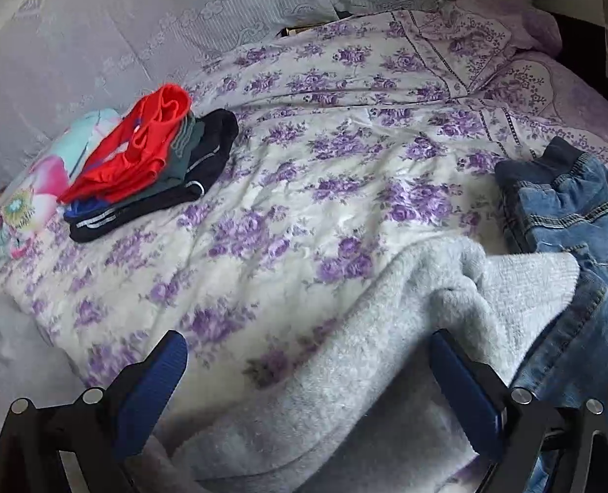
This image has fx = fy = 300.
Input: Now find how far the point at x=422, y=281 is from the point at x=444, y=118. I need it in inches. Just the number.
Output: 12.1
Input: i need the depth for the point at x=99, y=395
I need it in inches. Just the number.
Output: 2.5
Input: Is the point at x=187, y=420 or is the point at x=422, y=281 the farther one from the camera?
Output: point at x=187, y=420
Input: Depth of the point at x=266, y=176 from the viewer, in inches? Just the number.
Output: 13.2
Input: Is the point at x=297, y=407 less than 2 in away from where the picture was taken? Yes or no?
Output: no
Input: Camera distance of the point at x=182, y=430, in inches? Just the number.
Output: 6.0
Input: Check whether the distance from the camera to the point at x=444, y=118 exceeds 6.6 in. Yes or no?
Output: yes
